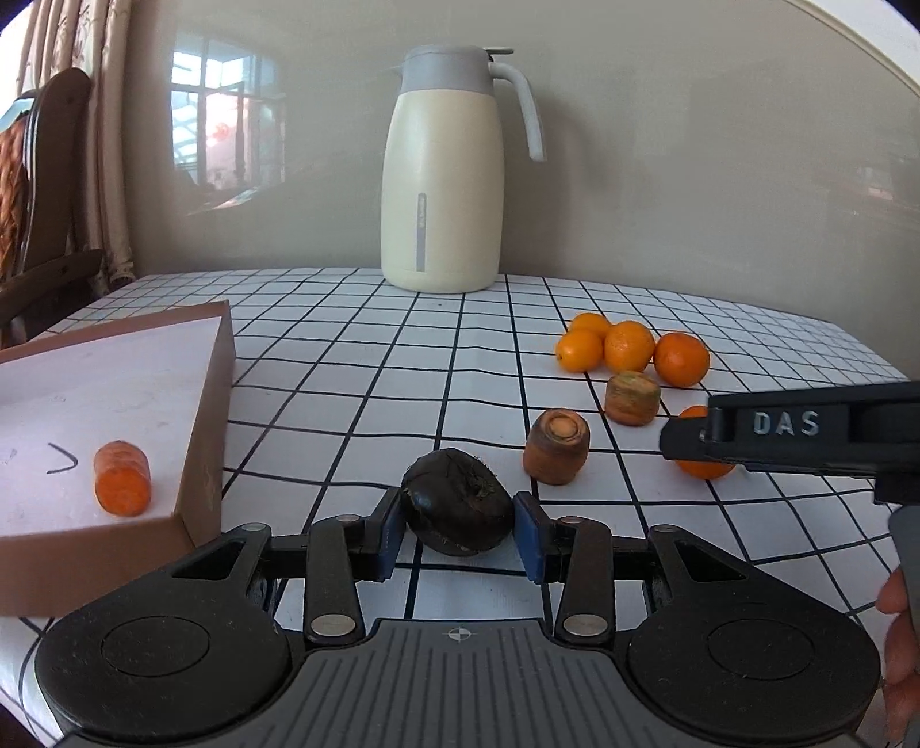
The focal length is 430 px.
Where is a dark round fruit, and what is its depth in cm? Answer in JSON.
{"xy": [458, 507], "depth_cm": 13.0}
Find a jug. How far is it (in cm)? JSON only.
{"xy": [442, 198], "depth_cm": 38.5}
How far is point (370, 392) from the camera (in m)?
0.259
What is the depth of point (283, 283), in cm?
46.1
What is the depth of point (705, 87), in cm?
39.8
